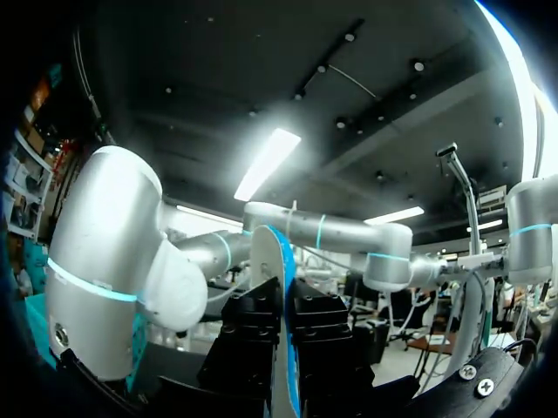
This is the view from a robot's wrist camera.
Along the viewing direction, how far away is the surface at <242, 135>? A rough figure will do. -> 2.4 m
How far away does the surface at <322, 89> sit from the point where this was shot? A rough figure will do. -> 1.6 m
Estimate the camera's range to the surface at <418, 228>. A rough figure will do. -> 4.3 m
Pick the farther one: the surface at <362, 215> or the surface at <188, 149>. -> the surface at <362, 215>
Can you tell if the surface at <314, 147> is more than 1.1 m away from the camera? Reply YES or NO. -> YES
